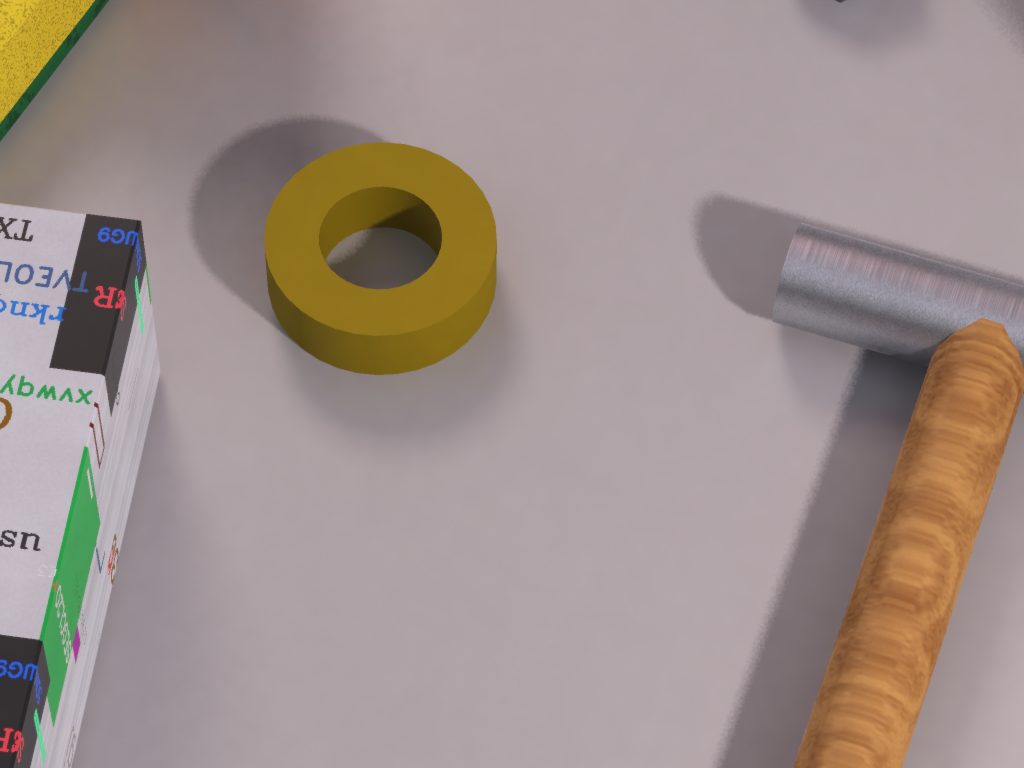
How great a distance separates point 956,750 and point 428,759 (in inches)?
5.11

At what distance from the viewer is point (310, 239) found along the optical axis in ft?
3.449

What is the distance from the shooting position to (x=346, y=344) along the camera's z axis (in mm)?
1042

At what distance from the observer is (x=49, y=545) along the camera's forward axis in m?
0.943

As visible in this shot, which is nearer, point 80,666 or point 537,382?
point 80,666

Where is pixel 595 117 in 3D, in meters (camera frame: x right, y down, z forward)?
(0.023, -0.072, 1.096)

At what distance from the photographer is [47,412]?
37.86 inches

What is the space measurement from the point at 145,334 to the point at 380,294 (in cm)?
6.3

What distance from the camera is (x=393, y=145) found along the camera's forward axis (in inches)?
42.01

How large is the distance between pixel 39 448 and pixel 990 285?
0.251 meters

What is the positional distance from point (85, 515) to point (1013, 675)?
234mm

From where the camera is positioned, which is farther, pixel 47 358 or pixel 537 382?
pixel 537 382

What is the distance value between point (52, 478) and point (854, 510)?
21.1 cm

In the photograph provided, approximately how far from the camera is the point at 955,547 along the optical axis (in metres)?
1.001

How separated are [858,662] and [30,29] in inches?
11.10

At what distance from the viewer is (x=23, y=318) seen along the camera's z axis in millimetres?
976

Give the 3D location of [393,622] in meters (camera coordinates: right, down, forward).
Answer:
(-0.030, 0.060, 1.014)

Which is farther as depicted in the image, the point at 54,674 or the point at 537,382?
the point at 537,382

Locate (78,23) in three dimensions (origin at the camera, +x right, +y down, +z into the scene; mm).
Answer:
(-118, -98, 1104)

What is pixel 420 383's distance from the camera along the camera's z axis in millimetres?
1051

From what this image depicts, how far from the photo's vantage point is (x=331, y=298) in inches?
41.02
